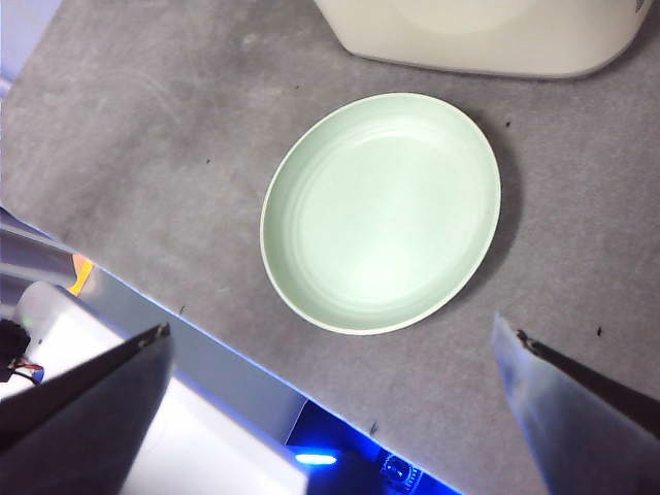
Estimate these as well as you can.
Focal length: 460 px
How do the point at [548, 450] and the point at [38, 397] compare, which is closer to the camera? point at [38, 397]
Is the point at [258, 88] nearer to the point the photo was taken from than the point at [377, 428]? nope
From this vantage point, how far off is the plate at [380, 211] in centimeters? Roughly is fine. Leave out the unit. 38
